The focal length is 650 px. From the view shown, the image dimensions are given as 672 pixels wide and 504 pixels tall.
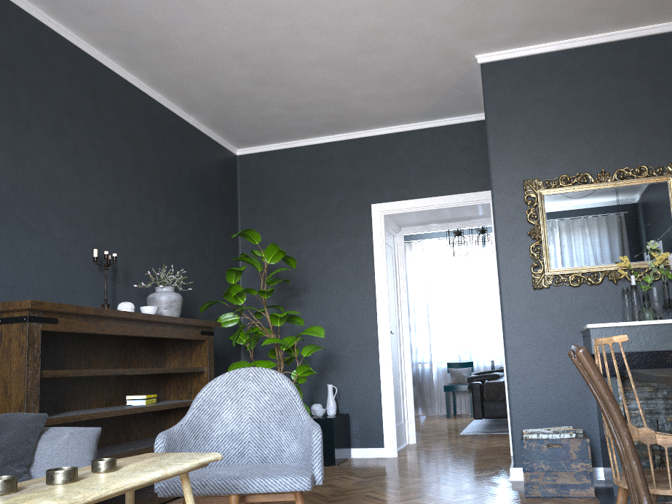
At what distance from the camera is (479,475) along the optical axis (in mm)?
4475

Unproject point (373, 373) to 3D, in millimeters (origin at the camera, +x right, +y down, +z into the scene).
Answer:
(341, 1090, 5771)

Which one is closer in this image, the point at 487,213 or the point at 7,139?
the point at 7,139

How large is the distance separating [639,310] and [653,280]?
32cm

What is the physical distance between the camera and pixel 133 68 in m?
4.74

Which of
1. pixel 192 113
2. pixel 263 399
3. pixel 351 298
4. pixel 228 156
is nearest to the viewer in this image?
pixel 263 399

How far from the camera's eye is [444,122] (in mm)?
5938

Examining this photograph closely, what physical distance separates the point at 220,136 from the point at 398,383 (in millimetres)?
2940

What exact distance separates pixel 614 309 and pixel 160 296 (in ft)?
9.98

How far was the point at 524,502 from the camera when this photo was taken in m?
3.53

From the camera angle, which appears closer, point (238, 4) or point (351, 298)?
point (238, 4)

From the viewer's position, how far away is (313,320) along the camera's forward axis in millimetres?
6021

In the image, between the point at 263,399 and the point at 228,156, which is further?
the point at 228,156

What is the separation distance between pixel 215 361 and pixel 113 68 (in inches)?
99.7

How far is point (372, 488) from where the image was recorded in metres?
4.20

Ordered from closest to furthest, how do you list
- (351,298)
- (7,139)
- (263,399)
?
(263,399) < (7,139) < (351,298)

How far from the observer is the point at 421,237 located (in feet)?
35.2

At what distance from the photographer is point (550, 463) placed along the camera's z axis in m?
3.64

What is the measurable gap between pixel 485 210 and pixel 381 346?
1.69m

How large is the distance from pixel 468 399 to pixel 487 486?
234 inches

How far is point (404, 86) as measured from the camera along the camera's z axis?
521 cm

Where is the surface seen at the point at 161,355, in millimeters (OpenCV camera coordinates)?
(-1288, 769, 4794)

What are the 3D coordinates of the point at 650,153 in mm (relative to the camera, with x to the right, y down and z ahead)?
(2112, -662, 4308)
